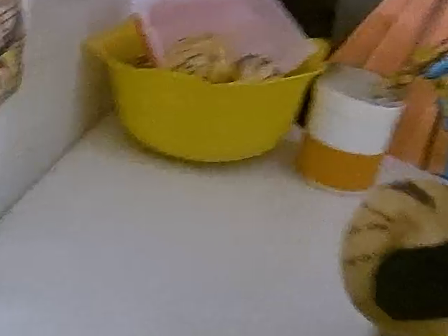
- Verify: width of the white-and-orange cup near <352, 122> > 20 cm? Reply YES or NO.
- NO.
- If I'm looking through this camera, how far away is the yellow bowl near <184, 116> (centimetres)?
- 41.9 cm.
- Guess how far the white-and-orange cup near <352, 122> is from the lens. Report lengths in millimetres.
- 441 mm.
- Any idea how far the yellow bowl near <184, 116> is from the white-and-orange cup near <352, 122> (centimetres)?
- 14.5 cm.
